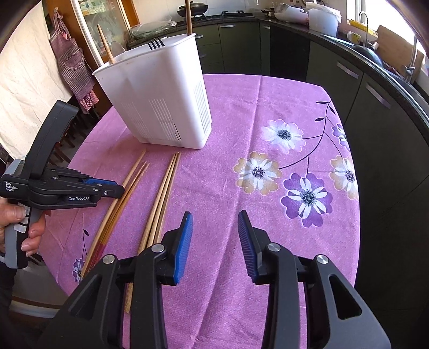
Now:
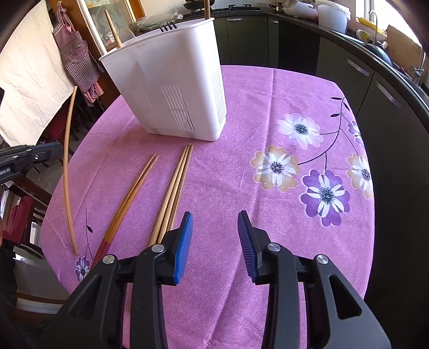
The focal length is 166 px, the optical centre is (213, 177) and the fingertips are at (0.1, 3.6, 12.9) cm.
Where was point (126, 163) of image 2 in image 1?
[119, 171]
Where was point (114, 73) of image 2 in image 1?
[106, 87]
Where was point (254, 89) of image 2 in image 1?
[240, 97]
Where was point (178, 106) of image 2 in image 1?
[165, 118]
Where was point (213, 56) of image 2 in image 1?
[195, 70]
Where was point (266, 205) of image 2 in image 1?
[247, 208]
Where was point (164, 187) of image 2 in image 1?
[154, 192]
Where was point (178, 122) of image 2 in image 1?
[166, 132]
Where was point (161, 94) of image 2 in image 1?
[150, 107]
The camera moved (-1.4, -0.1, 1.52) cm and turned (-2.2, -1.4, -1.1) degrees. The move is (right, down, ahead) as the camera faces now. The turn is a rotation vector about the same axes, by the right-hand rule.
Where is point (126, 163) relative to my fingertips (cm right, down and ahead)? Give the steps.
In image 1: (119, 171)
Lens distortion: too large to triangulate
Depth by eye ~ 24.2 cm
Right of the camera ~ -14.1 cm
Down from the camera ~ -2.2 cm
From the fingertips = (right, down, depth) - fingertips = (-14.1, -2.2, 24.2) - (0.1, 3.6, 12.9) = (-14.2, -5.8, 11.3) cm
Would closing now pinch that exact spot? no
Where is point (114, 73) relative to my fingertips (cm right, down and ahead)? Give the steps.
In image 1: (106, 87)
Lens distortion: too large to triangulate
Depth by eye ~ 15.1 cm
Right of the camera ~ -12.6 cm
Down from the camera ~ -13.1 cm
From the fingertips = (right, down, depth) - fingertips = (-12.6, -13.1, 15.1) - (0.1, 3.6, 12.9) = (-12.7, -16.7, 2.2) cm
Would closing now pinch that exact spot? no
